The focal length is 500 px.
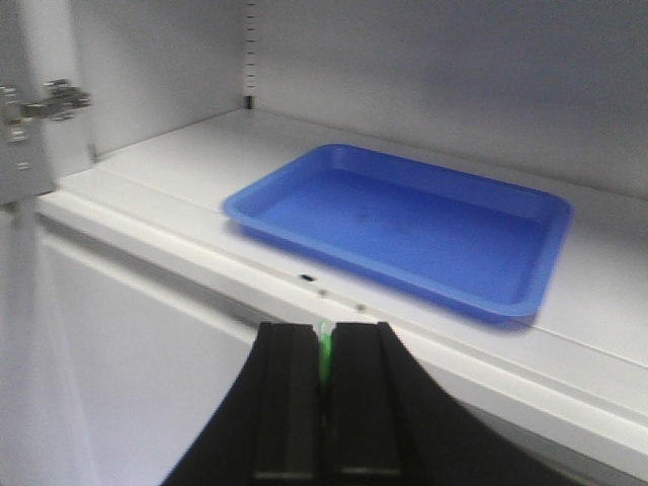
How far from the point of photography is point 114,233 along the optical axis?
1.778ft

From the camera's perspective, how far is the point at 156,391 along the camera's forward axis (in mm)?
620

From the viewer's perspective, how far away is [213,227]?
54.5 centimetres

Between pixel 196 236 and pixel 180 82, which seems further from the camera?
pixel 180 82

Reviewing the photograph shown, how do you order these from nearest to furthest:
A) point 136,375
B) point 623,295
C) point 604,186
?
point 623,295, point 136,375, point 604,186

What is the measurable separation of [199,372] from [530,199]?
16.79 inches

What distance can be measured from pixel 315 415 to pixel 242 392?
1.5 centimetres

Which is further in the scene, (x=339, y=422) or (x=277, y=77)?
(x=277, y=77)

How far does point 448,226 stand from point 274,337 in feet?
1.576

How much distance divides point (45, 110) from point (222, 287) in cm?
29.5

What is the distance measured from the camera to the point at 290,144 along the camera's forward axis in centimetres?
78.4

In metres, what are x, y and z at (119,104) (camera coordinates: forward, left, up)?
(0.697, 0.281, 0.171)

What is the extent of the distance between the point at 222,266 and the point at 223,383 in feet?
0.443

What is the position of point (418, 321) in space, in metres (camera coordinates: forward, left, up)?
(0.422, -0.081, -0.079)

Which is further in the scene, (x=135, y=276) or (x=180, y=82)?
(x=180, y=82)

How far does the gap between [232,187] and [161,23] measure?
0.278m

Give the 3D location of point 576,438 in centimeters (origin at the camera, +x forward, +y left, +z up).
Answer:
(34.6, -17.4, -14.5)

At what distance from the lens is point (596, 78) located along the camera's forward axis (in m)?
0.645

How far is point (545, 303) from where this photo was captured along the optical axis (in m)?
0.455

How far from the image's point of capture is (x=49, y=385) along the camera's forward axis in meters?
0.783

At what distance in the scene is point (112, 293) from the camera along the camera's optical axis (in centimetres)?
58.6

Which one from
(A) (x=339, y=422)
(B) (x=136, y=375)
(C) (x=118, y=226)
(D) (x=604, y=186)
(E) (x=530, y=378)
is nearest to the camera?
(A) (x=339, y=422)

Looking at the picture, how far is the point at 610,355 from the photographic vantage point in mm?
398
